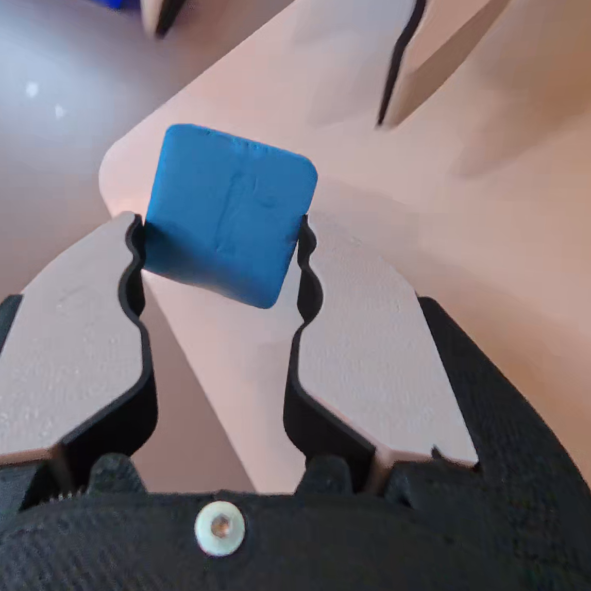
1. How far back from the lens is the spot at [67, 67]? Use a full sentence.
The camera's distance to the spot at [67, 67] comes out to 8.2 inches.
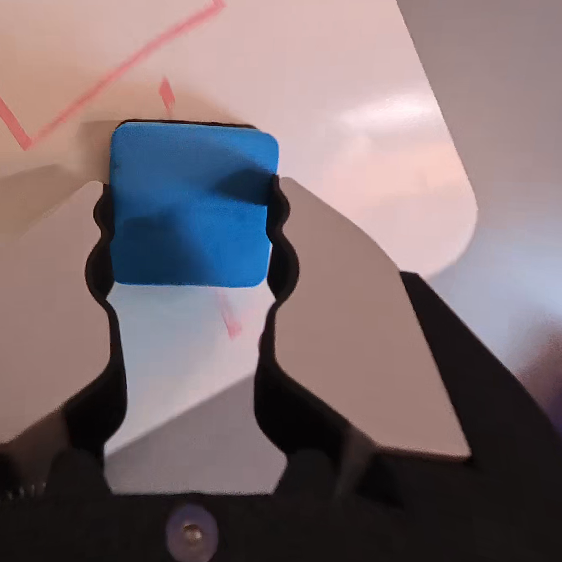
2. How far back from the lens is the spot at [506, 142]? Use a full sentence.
The camera's distance to the spot at [506, 142] comes out to 7.0 inches.
